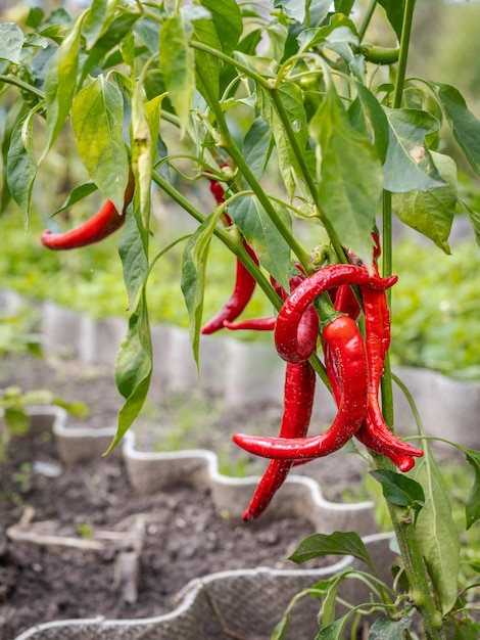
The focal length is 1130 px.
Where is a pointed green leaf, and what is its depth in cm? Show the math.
Pixel: (438, 533)
Opposite edges: (426, 445), (448, 610)
Apparent span = sqrt((448 - 426)^2 + (610 - 445)^2) = 166 px
Physical span ≈ 10.8 cm
Depth = focal length * physical span / apparent span = 1130 * 10.8 / 166 = 73.5 cm
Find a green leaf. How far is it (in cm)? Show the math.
Pixel: (345, 176)
Opposite edges: (329, 90), (364, 258)
Apparent span = sqrt((364 - 329)^2 + (258 - 90)^2) = 172 px
Physical span ≈ 8.3 cm
Depth = focal length * physical span / apparent span = 1130 * 8.3 / 172 = 54.5 cm
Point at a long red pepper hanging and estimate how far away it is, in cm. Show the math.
Pixel: (240, 280)
Opposite edges: (216, 180), (232, 321)
Apparent span = sqrt((232 - 216)^2 + (321 - 180)^2) = 142 px
Physical span ≈ 9.4 cm
Depth = focal length * physical span / apparent span = 1130 * 9.4 / 142 = 74.8 cm
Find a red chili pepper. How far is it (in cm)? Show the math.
Pixel: (288, 428)
Opposite edges: (253, 518), (308, 363)
Apparent span = sqrt((308 - 253)^2 + (518 - 363)^2) = 164 px
Physical span ≈ 9.9 cm
Depth = focal length * physical span / apparent span = 1130 * 9.9 / 164 = 68.2 cm
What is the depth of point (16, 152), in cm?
67.1
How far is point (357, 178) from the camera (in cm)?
54.6
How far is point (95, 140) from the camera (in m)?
0.62
